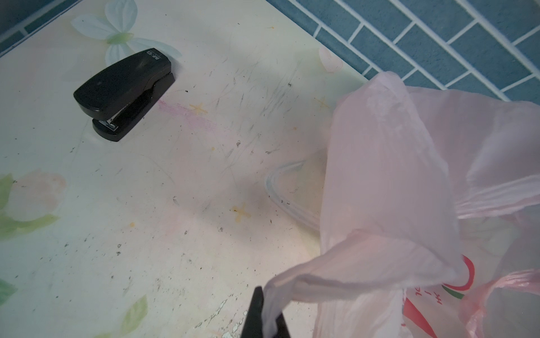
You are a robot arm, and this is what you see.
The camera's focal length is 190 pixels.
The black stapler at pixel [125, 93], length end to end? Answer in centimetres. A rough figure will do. 10 cm
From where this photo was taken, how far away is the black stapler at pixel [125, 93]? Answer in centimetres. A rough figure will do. 18 cm
